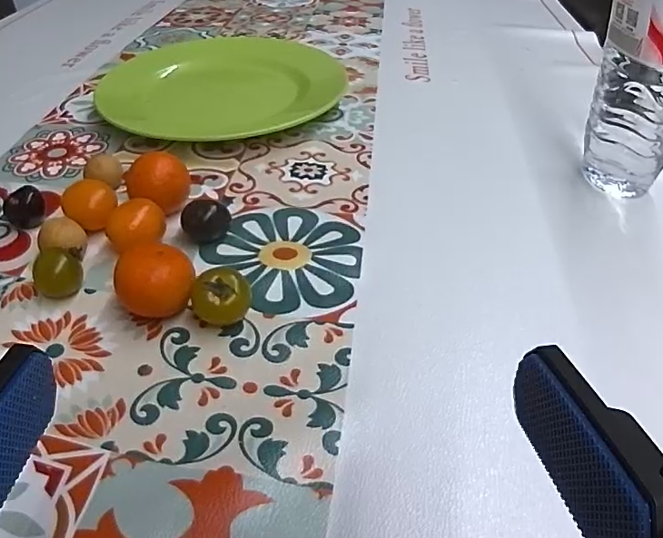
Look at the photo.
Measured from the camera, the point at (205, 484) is 21 cm away.
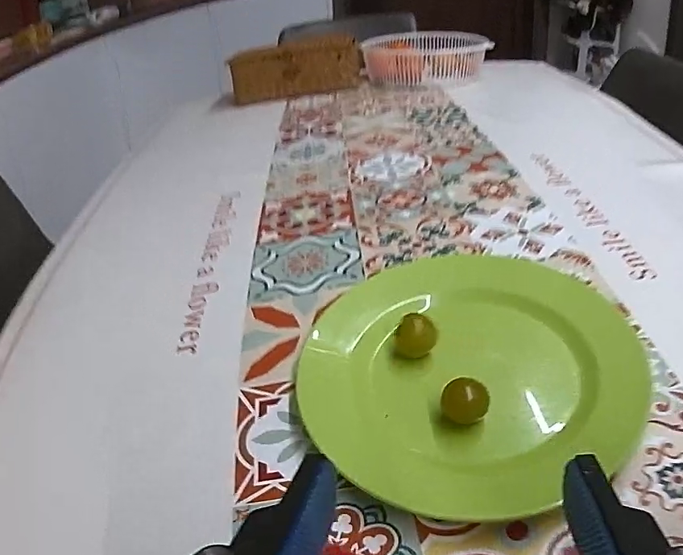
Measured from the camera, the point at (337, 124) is 75 cm away.
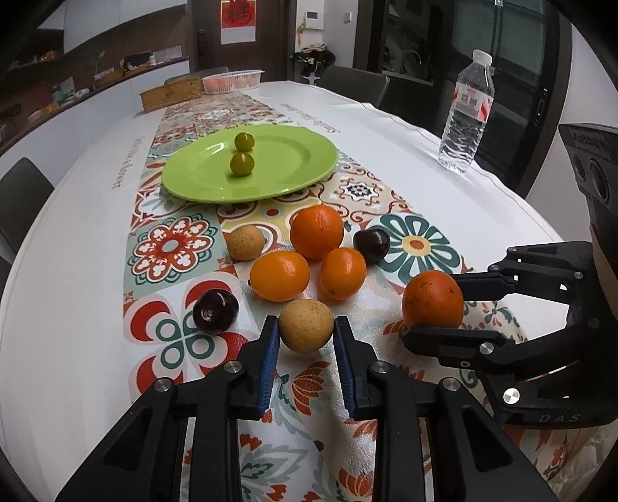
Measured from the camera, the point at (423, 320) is 11 cm away.
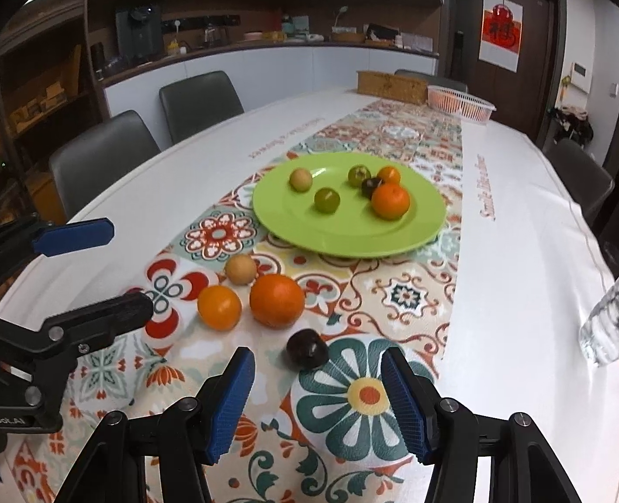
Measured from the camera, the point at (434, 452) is 6 cm away.
